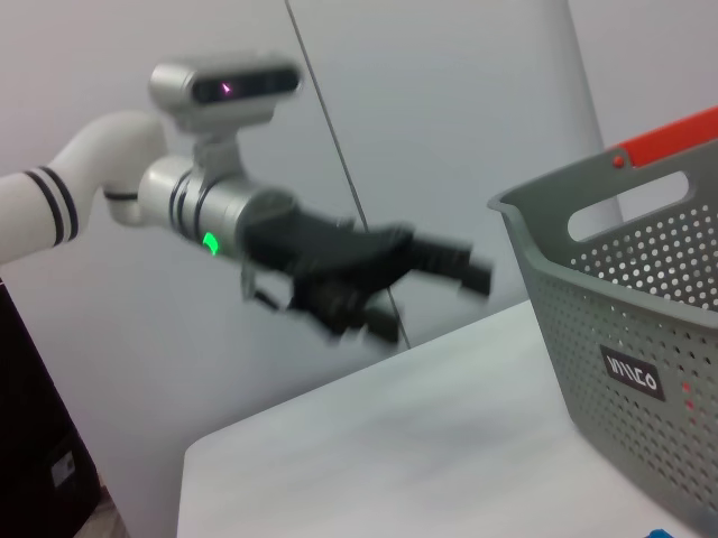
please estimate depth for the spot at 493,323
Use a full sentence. The spot at 493,323 is at a depth of 77.9cm.
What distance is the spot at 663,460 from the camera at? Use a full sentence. The spot at 663,460 lies at roughly 37.9cm from the camera.
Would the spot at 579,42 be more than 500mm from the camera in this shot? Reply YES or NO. YES
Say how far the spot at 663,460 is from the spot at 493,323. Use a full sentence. From the spot at 663,460 to the spot at 493,323 it is 40.3cm.
